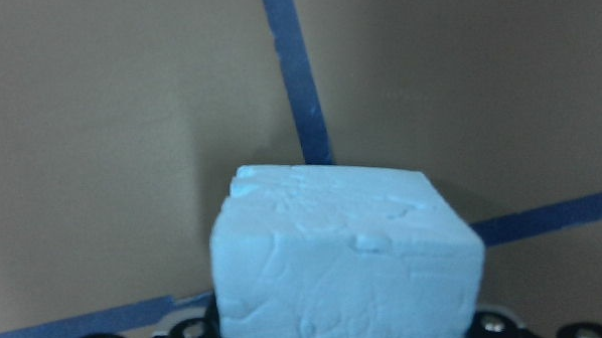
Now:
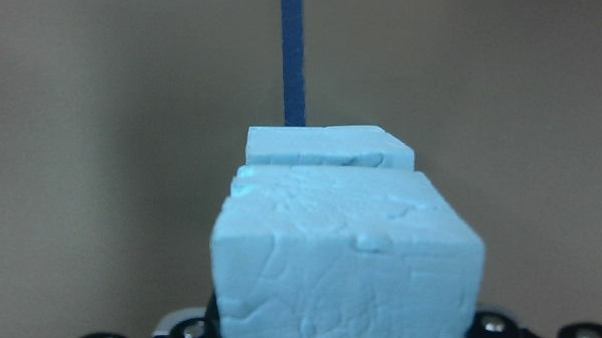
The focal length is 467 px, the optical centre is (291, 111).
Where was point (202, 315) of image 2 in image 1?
on the gripper
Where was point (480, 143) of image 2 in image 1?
out of view
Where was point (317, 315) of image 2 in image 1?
moved
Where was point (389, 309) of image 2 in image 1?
moved
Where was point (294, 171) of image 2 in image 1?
moved
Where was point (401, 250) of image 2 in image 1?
moved
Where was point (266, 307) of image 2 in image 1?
moved
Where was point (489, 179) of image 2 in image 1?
out of view
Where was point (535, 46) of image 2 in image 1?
out of view
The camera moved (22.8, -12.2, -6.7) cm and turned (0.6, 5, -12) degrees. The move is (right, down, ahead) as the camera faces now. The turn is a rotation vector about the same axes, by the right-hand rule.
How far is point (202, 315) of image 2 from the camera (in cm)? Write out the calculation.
Match in image 1: it moves with the camera, so can't triangulate
Depth by eye: about 11.6 cm
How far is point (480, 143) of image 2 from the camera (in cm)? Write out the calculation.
Match in image 1: out of view, so can't triangulate
Depth by eye: about 22.5 cm
